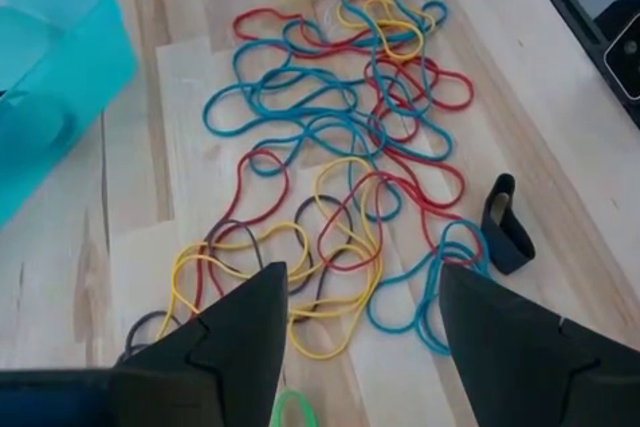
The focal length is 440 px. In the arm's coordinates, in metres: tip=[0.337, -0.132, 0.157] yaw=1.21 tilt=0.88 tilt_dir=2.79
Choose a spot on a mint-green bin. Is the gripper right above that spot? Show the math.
Mint-green bin: at (10, 34)
Spot straight below the gripper: (351, 376)
Gap right in the picture ≈ -0.275 m
Gap up in the picture ≈ 0.265 m
Picture right, in the arm's axes = (cos(yaw), sin(yaw)) = (cos(1.21), sin(1.21)) = (0.353, 0.936)
Picture up, in the arm's axes = (-sin(yaw), cos(yaw)) = (-0.936, 0.353)
Move = gap right · picture right + gap up · picture up = -0.275 · (0.353, 0.936) + 0.265 · (-0.936, 0.353) = (-0.345, -0.164) m
Goal = tip + move = (0.337, -0.132) + (-0.345, -0.164) = (-0.008, -0.296) m
Length of the move = √((-0.345)² + (-0.164)²) = 0.382 m
Lined up (within 0.02 m)? 0.382 ≥ 0.02, so no
